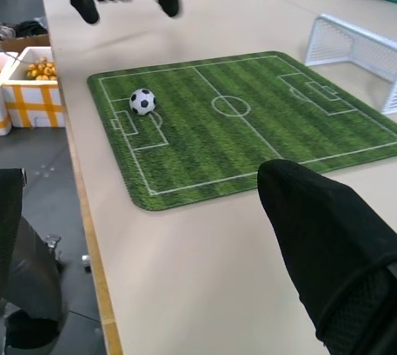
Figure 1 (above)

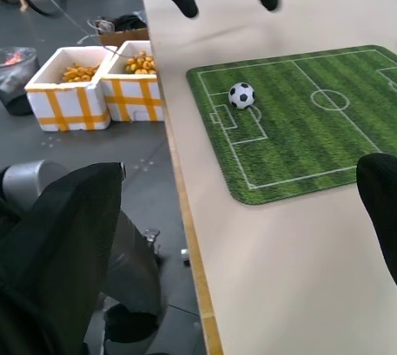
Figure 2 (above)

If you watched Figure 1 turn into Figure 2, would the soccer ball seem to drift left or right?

right

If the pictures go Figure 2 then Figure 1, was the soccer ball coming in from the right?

yes

